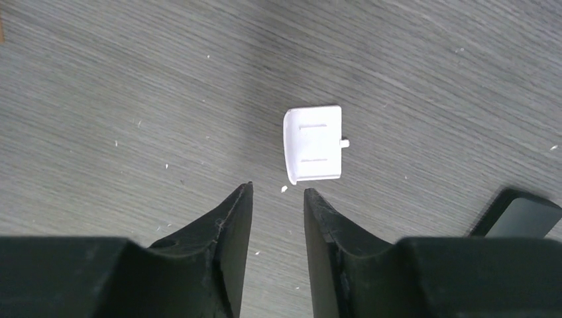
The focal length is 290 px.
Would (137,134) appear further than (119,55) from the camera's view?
Yes

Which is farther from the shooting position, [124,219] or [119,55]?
[124,219]

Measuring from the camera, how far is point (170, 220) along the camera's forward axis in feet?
0.697

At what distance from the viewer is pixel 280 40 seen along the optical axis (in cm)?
15.8

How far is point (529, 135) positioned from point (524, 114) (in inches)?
0.62

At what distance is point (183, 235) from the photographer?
8.1 cm

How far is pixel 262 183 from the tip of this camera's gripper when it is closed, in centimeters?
4.9

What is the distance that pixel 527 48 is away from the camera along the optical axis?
15.7 centimetres

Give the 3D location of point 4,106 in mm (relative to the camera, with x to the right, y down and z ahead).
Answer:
(-174, -34, 178)

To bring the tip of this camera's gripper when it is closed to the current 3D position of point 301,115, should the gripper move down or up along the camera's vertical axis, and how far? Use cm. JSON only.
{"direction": "up", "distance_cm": 4.4}

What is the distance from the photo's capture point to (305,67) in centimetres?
16.4

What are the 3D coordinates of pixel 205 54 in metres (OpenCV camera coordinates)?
(-0.044, -0.060, 0.162)

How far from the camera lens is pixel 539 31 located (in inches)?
6.03

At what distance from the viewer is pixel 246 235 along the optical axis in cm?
12.6

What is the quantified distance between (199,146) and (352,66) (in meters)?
0.106

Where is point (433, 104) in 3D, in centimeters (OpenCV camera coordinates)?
(9.1, -3.3, 17.1)

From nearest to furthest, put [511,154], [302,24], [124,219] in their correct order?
[302,24] < [511,154] < [124,219]

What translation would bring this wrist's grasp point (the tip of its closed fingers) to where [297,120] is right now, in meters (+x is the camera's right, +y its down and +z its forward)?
(0.012, -0.041, 0.025)

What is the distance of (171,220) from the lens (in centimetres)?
21.2

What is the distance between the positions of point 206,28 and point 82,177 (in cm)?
13.6

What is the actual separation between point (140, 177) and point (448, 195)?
0.213m

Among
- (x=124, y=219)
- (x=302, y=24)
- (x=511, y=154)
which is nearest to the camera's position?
(x=302, y=24)

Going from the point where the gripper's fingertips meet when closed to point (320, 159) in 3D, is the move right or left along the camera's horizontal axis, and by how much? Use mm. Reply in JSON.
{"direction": "right", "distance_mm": 27}

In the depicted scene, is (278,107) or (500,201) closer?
(278,107)

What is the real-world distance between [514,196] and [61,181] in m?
0.309

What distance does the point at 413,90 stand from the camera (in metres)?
0.168

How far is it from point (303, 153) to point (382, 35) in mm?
81
